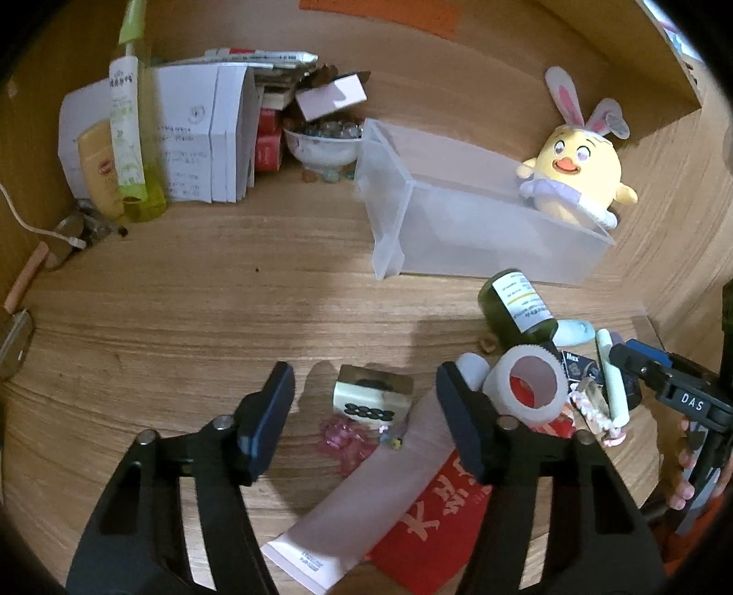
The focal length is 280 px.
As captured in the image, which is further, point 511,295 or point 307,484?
point 511,295

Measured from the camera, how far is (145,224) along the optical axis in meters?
0.20

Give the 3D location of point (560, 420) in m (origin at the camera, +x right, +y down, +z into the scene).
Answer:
(0.106, 0.068, 0.115)

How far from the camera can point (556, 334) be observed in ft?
0.60

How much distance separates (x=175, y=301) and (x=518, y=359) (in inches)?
7.94

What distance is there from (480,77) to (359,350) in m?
0.41

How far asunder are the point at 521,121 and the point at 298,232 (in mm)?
412

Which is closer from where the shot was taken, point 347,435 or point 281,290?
point 347,435

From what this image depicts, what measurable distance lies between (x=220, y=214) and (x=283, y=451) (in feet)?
0.68

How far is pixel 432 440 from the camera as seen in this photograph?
116 millimetres

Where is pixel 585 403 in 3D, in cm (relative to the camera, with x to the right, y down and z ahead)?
(15.2, 7.5, 14.0)

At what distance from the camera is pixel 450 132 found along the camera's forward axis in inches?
14.23

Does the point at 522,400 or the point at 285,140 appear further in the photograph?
the point at 285,140

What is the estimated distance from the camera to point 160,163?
0.630ft

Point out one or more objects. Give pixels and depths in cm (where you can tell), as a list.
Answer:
- small cream block [371,396]: 11.5 cm
- yellow plush chick [577,178]: 29.2 cm
- pink hair clip [346,441]: 12.1 cm
- green glass bottle [515,308]
- red packet [435,517]: 9.4 cm
- green spray bottle [128,133]

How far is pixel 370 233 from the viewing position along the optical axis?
0.24 m

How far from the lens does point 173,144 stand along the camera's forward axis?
0.18 meters

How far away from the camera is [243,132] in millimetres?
203
